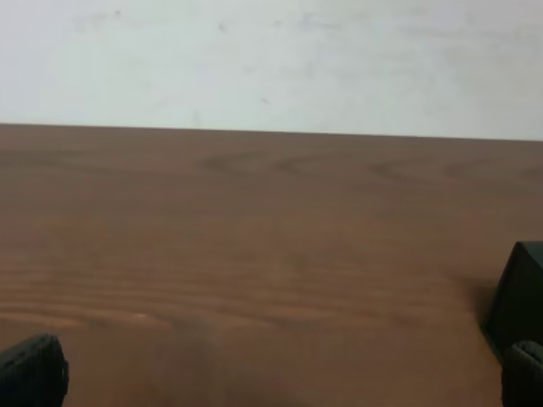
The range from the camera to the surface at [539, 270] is 25.8 centimeters.
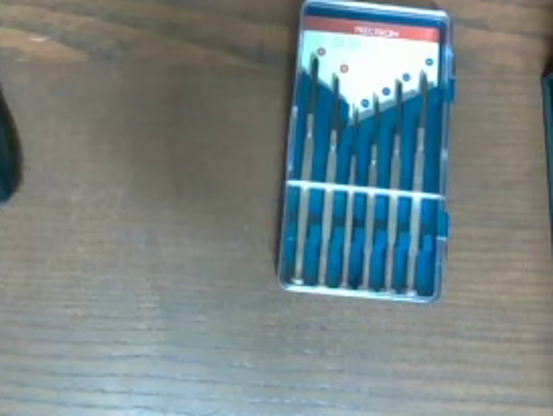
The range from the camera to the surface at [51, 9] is 30.1 centimeters.
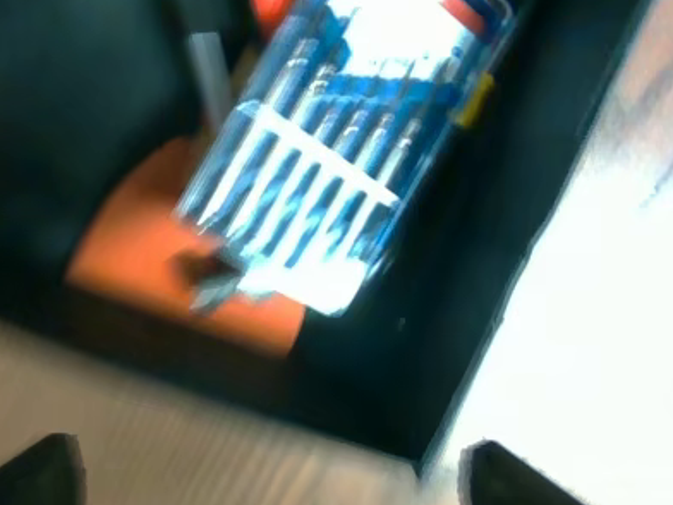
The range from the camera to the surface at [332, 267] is 21.8 centimeters.
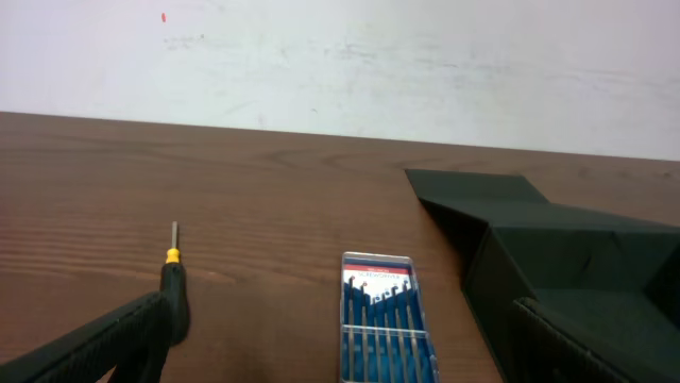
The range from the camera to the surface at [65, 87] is 53.9 centimeters.
